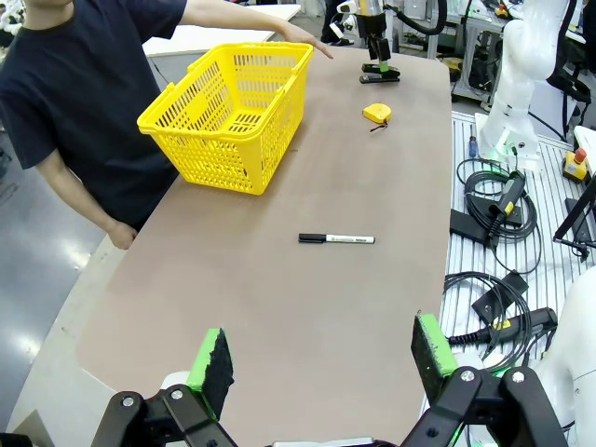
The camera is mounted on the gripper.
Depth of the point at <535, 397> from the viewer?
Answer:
about 7 cm
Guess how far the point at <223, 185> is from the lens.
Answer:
about 68 cm
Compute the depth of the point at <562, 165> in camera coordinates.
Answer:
about 84 cm
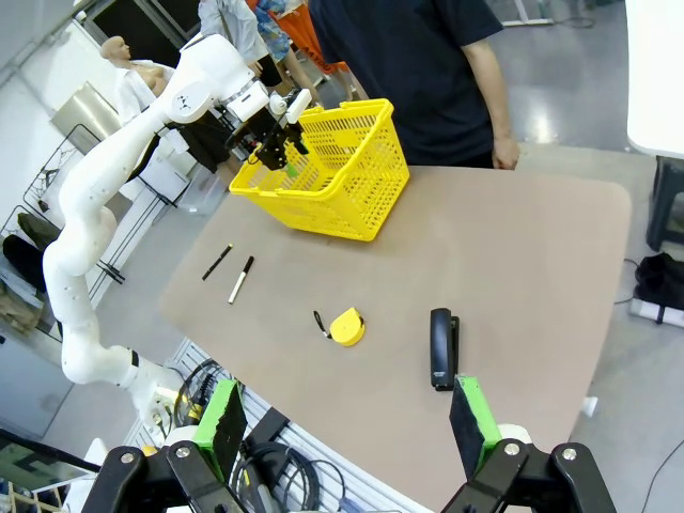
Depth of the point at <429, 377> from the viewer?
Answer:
about 56 cm
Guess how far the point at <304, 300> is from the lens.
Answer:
about 80 cm
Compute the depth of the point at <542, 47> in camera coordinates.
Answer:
about 237 cm
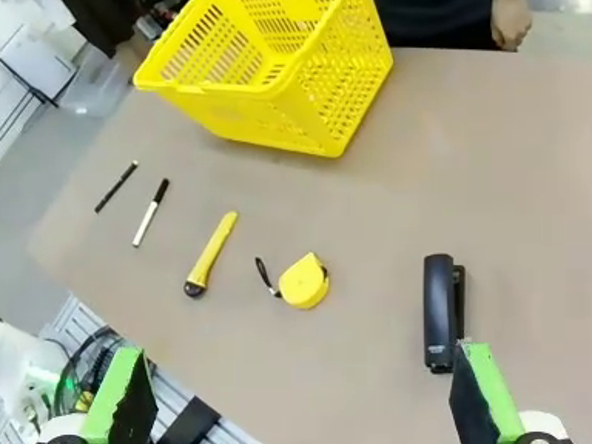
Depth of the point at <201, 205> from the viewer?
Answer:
about 90 cm
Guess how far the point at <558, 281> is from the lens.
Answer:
about 53 cm
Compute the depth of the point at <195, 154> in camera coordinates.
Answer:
about 99 cm
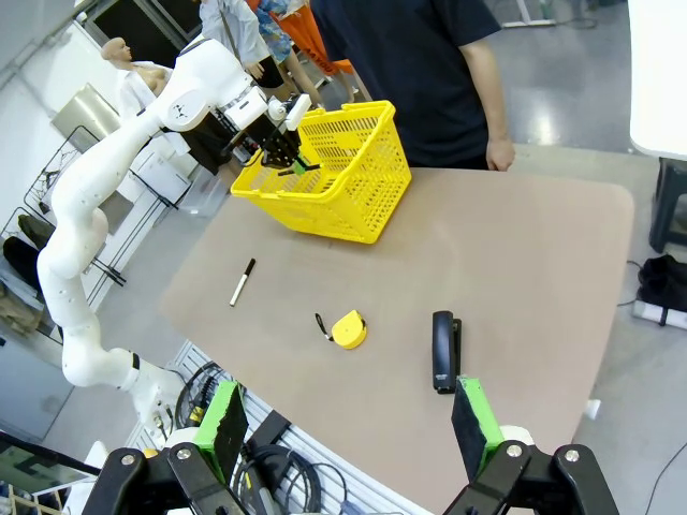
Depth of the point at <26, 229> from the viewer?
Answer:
about 320 cm
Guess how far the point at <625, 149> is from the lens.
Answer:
about 161 cm
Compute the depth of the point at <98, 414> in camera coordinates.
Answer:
about 283 cm
